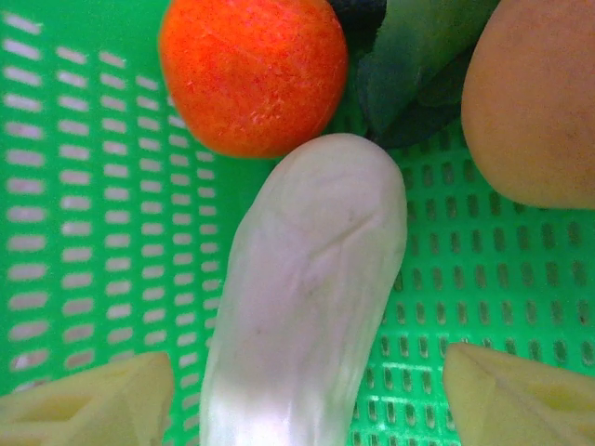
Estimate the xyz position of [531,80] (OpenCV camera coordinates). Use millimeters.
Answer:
(41, -25, 63)

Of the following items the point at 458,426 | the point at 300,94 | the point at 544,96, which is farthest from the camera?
the point at 300,94

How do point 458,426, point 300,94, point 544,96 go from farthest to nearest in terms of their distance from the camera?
point 300,94, point 458,426, point 544,96

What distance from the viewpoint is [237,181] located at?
0.489 ft

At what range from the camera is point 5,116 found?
0.09 meters

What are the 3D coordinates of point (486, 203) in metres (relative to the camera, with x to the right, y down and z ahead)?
(0.061, -0.007, 0.118)

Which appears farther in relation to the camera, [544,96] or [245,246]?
[245,246]

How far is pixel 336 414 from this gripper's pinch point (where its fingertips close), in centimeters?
2.0

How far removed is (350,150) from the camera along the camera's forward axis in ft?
0.33

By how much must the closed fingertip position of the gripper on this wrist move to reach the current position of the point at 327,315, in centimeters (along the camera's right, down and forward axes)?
(0.6, -1.2, 0.3)

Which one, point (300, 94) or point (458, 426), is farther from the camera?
point (300, 94)

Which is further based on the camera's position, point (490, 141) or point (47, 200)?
point (47, 200)

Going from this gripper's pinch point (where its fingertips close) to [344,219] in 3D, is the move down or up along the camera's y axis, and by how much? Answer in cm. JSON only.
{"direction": "up", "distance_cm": 3.7}

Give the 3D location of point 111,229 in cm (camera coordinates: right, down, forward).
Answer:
(-5.9, 0.2, 11.3)

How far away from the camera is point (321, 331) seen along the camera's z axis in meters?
0.10

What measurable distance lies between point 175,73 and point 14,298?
0.249ft

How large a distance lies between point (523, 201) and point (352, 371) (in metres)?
0.06

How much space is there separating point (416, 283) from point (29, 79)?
0.13 metres

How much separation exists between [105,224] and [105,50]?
5.6 cm

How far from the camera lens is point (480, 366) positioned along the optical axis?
7.6cm

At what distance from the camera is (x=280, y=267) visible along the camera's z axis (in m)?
0.09

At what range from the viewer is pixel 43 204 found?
98mm

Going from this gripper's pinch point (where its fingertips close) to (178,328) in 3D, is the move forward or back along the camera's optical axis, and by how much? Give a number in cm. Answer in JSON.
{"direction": "forward", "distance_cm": 3.6}

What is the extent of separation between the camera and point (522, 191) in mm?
79

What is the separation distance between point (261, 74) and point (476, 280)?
9.3 cm

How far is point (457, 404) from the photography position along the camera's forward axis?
0.09 metres
